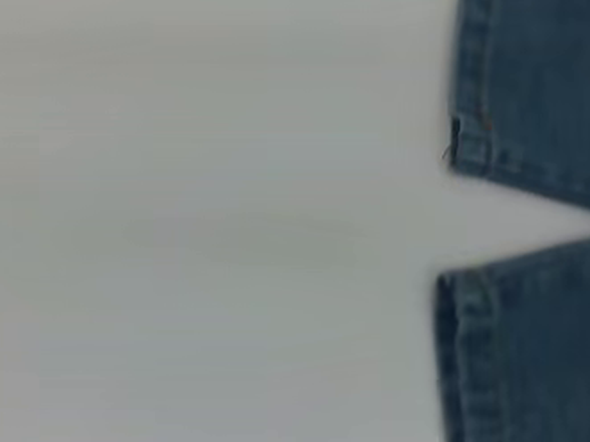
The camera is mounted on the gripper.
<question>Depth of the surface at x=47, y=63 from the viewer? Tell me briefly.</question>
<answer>About 22 in.</answer>
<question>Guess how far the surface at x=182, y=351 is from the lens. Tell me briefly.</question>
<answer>The camera is 19 in from the surface at x=182, y=351.</answer>
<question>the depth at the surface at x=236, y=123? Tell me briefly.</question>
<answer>Its depth is about 22 in.</answer>
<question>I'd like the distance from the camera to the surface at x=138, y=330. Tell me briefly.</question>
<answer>Roughly 20 in.</answer>
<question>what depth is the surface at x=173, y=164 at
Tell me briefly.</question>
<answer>It's roughly 21 in from the lens.</answer>
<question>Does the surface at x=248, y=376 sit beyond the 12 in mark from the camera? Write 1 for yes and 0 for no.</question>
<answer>1</answer>
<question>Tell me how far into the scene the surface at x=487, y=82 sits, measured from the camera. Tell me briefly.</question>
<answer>Looks like 22 in.</answer>
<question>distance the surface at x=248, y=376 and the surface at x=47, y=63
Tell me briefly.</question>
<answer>My estimate is 8 in.</answer>
